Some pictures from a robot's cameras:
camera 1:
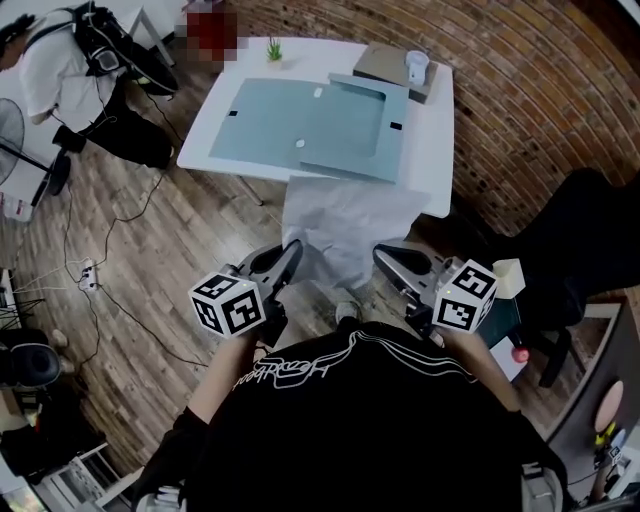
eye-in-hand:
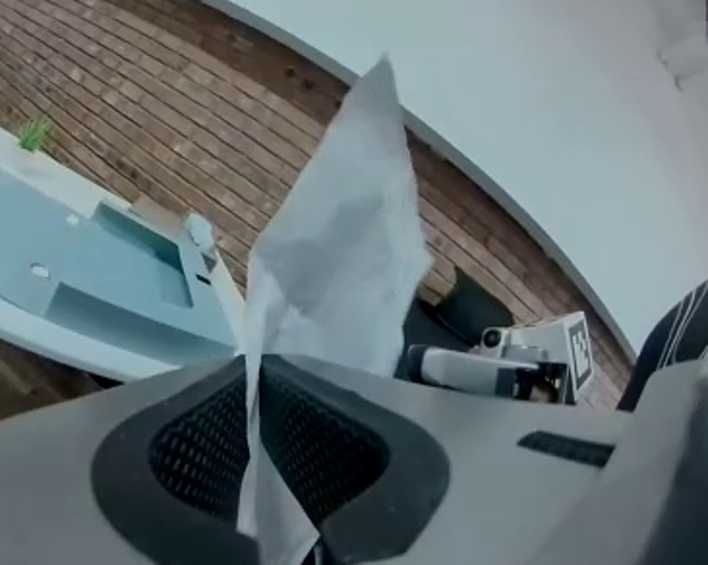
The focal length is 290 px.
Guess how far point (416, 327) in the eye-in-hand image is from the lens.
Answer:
797 millimeters
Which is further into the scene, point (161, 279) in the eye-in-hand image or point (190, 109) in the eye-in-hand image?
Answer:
point (190, 109) in the eye-in-hand image
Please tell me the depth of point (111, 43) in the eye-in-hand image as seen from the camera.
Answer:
547 millimeters
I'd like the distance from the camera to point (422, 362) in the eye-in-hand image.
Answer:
217 millimeters
